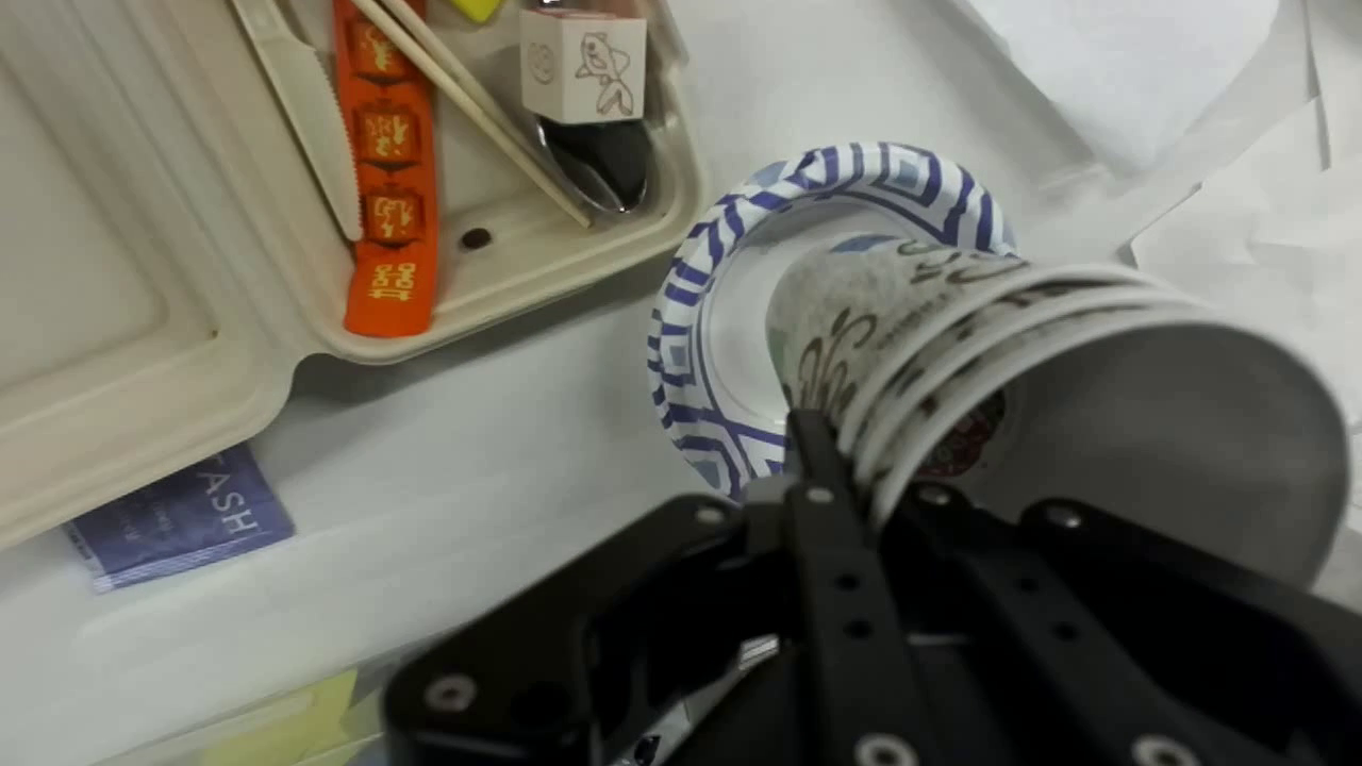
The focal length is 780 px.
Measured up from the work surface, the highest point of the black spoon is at 1.2in.
